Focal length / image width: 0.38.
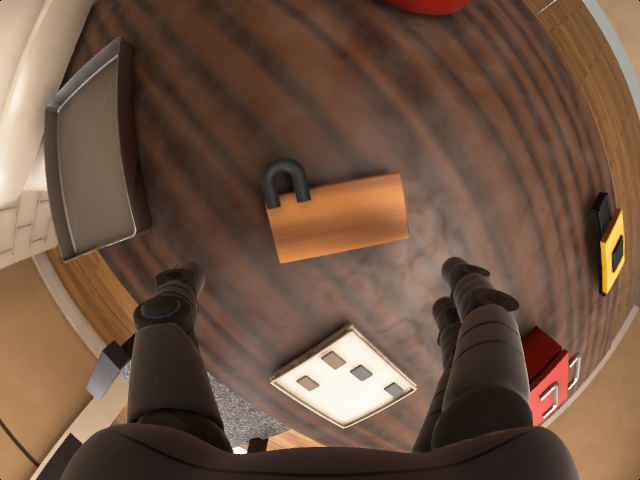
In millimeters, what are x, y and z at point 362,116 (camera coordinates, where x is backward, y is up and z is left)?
(-205, 117, -40)

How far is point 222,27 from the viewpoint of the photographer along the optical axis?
6.99 inches

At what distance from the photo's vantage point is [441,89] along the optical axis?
19.5cm

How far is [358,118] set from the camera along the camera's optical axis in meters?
0.206

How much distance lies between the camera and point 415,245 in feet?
0.769

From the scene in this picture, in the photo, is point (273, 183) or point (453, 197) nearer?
point (273, 183)

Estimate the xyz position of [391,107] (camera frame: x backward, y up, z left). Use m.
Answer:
(-0.202, 0.129, -0.069)

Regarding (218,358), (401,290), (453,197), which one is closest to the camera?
(453,197)

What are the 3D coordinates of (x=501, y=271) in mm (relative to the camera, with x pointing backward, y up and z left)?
(-242, -40, -229)

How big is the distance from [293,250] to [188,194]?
0.129m

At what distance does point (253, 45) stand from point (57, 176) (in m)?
0.356

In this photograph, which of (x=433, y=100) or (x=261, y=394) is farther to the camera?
(x=261, y=394)

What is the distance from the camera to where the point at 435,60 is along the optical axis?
0.186m

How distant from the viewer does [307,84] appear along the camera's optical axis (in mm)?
198

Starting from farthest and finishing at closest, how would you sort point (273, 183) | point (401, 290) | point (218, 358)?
point (218, 358), point (401, 290), point (273, 183)

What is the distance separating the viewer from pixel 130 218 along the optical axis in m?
0.226

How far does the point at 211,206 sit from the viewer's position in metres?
0.226

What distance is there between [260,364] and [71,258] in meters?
0.312

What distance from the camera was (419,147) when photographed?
0.692ft

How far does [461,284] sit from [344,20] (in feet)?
0.879

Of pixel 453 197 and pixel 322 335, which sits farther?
pixel 322 335

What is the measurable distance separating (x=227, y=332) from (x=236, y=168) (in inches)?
7.45

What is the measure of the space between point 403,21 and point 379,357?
38.0cm
